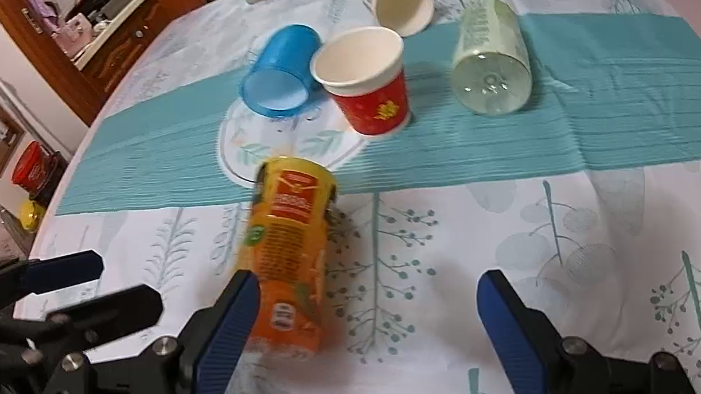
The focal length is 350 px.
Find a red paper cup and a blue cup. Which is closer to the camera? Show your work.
Red paper cup: at (359, 66), depth ≈ 25.3 cm
Blue cup: at (279, 84), depth ≈ 31.9 cm
Comparison: 25.3 < 31.9
Closer to the camera: red paper cup
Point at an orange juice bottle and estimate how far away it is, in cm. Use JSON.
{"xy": [285, 240], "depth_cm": 19.8}
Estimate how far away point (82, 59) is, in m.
1.022
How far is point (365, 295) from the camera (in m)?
0.220
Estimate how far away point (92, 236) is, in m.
0.348
